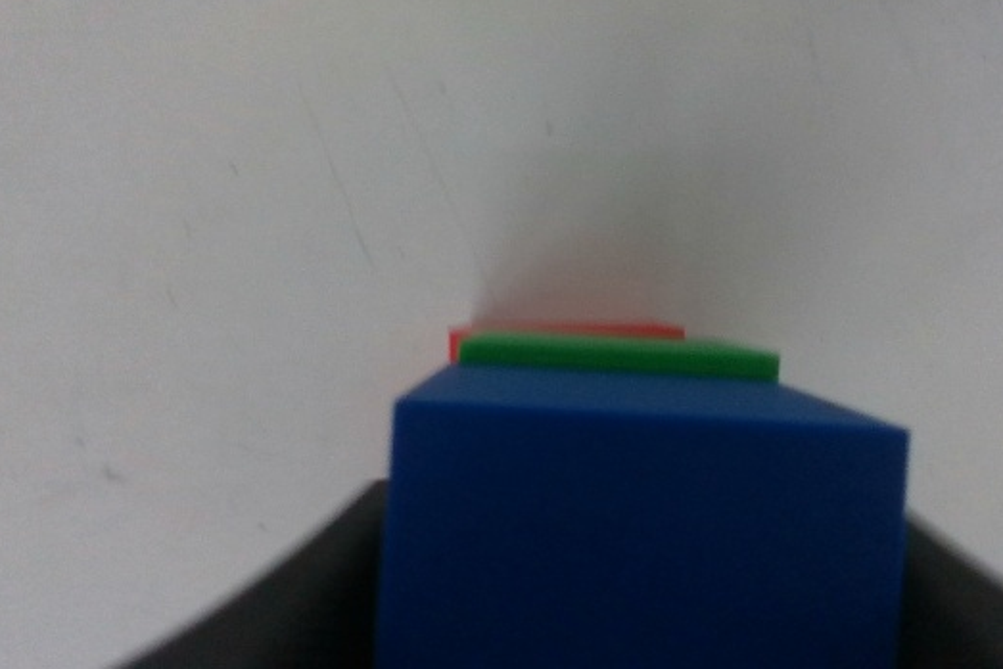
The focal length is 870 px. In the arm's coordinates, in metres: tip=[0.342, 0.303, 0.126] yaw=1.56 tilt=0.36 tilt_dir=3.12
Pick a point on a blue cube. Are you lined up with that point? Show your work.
Blue cube: pixel (643, 516)
Where the gripper would land: (612, 553)
Offset right in the picture ≈ 0.003 m
Offset up in the picture ≈ 0.010 m
Picture right, in the arm's axes = (cos(yaw), sin(yaw)) = (cos(1.56), sin(1.56)) = (0.011, 1.000)
Picture up, in the arm's axes = (-sin(yaw), cos(yaw)) = (-1.000, 0.011)
Move = offset right × picture right + offset up × picture up = 0.003 × (0.011, 1.000) + 0.010 × (-1.000, 0.011) = (-0.010, 0.003) m
Target = tip + move = (0.342, 0.303) + (-0.010, 0.003) = (0.332, 0.306) m
Length of the move = √((-0.010)² + 0.003²) = 0.010 m
Lined up (within 0.02 m)? 0.010 < 0.02, so yes
